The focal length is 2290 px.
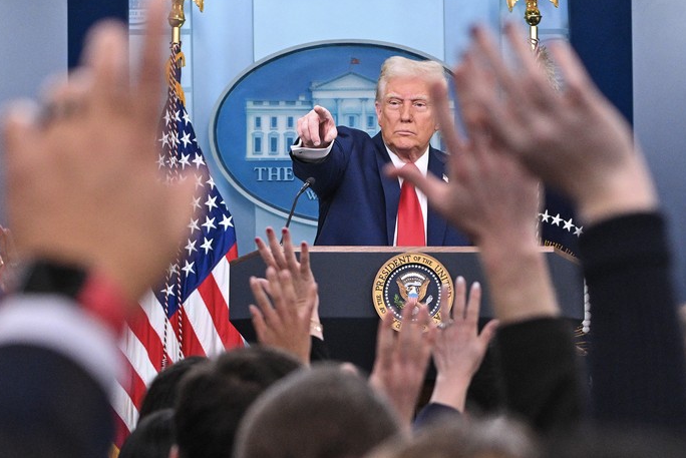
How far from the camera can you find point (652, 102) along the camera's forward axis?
38.0 feet

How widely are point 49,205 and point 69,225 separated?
0.8 inches

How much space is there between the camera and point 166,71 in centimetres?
1113

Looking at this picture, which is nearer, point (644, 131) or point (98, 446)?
point (98, 446)

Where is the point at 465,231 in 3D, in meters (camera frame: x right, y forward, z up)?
(0.12, 2.16, 0.00)

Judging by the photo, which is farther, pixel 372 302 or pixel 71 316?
pixel 372 302

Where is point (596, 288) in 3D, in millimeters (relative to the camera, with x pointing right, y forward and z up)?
(205, 1848, -48)

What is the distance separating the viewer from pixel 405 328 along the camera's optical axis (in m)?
3.60

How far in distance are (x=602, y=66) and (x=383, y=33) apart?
1172 mm

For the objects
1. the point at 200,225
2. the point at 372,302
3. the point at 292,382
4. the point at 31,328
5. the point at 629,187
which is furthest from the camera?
the point at 200,225

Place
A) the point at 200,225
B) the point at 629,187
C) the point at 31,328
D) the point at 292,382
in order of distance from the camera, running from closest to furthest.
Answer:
the point at 31,328, the point at 629,187, the point at 292,382, the point at 200,225

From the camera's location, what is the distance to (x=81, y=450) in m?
1.26

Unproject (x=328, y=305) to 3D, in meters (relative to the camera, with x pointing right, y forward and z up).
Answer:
(-0.04, 6.10, -0.20)

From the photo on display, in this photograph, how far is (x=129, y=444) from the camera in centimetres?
397

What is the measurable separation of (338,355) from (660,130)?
18.4 ft

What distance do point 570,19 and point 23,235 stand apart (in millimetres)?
10825

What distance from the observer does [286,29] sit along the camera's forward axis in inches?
475

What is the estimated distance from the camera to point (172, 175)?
10.5m

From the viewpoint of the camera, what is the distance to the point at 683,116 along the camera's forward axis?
11163mm

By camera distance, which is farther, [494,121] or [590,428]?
[494,121]

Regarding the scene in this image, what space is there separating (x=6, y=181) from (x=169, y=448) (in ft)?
8.20

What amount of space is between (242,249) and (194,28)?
3.91 ft

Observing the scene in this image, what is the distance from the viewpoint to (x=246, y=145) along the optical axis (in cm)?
1184
